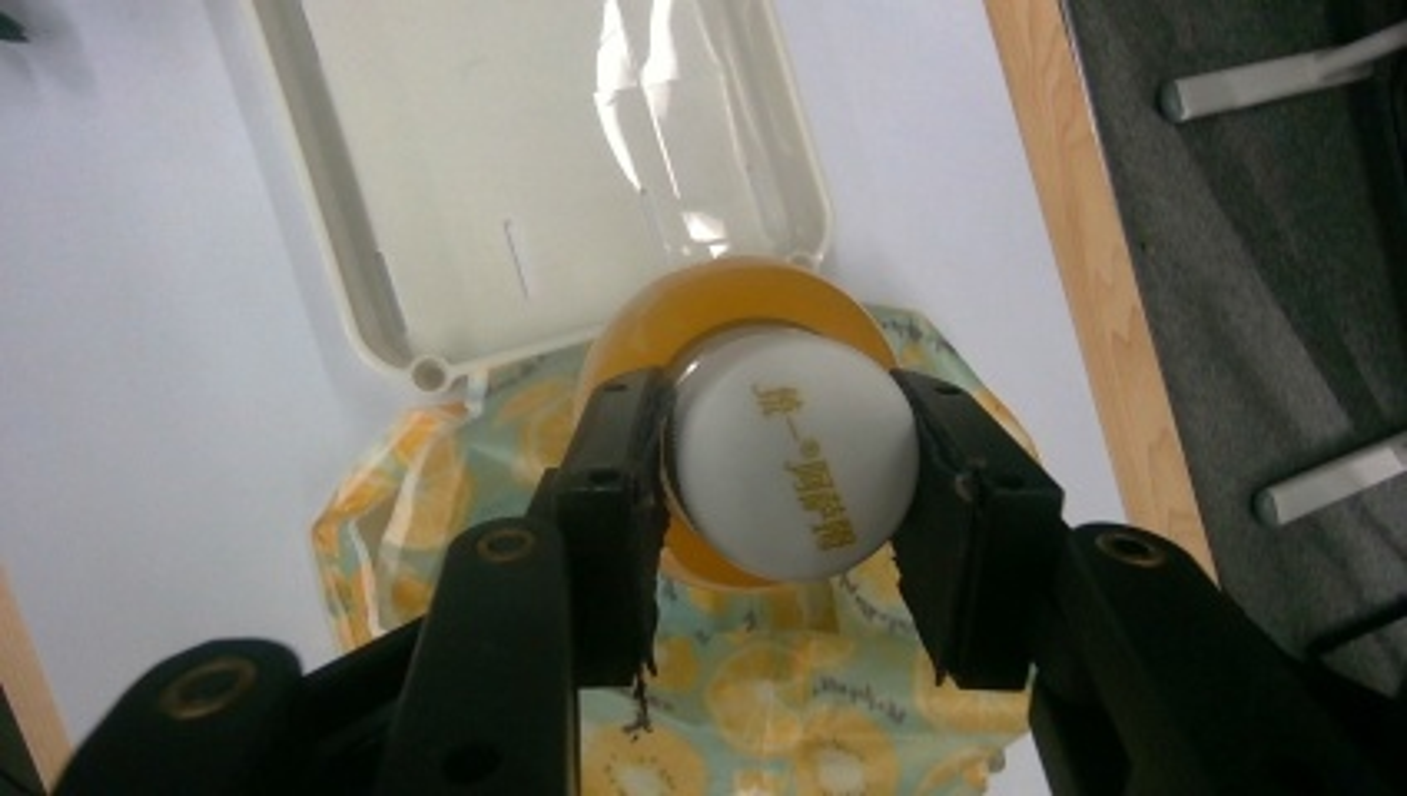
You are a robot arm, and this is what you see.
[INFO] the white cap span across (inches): 1.2
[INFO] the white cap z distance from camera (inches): 3.6
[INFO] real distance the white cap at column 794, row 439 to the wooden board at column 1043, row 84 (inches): 16.9
